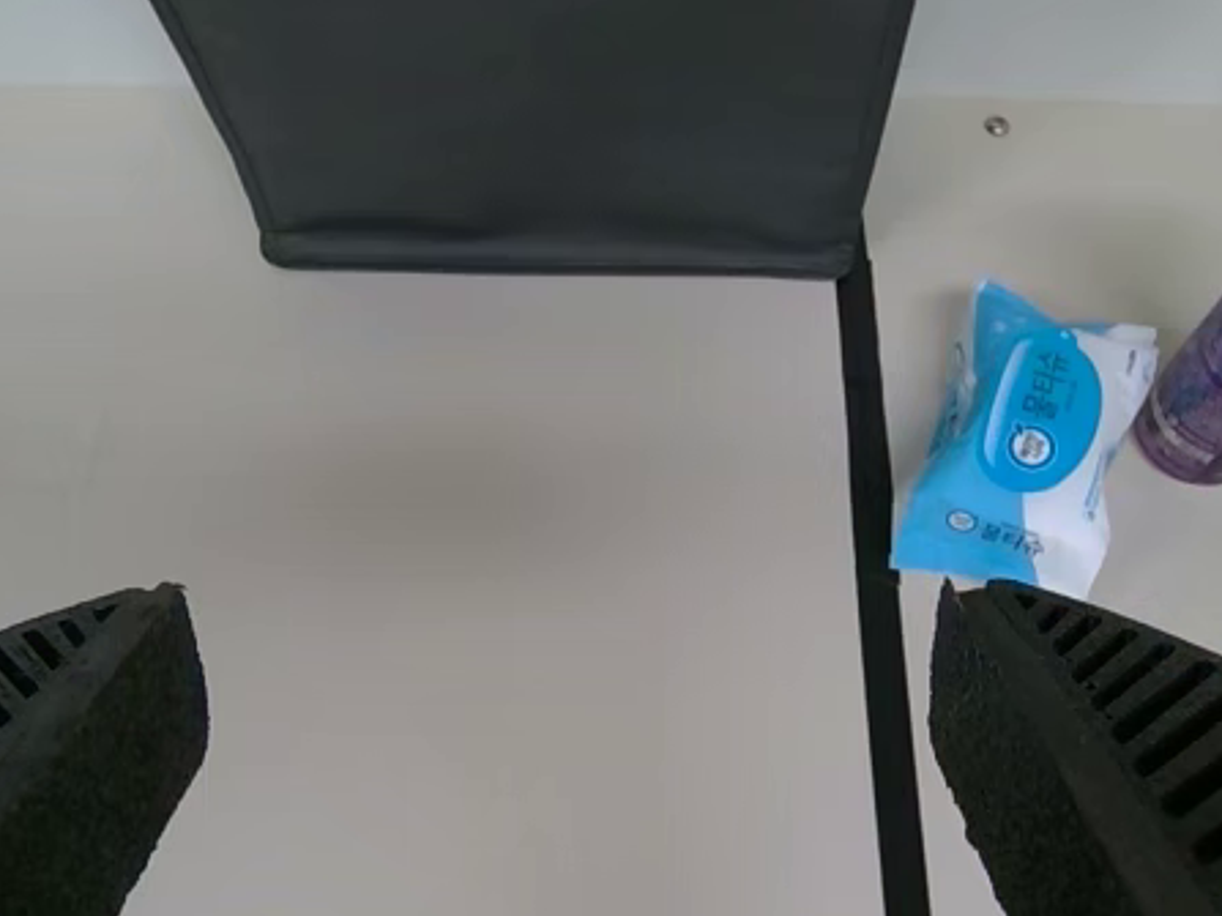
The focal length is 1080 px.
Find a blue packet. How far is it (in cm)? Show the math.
Location: (1042, 397)
Opposite edges: (939, 423), (1104, 471)
Span in the image = √((1104 - 939)² + (471 - 423)²) = 172 px
Physical span ≈ 7.2 cm
Distance from the camera = focal length · physical span / span in the image = 1080 · 7.2 / 172 = 45.2 cm
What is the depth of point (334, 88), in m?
0.441
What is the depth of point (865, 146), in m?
0.473
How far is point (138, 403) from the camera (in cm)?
50.3
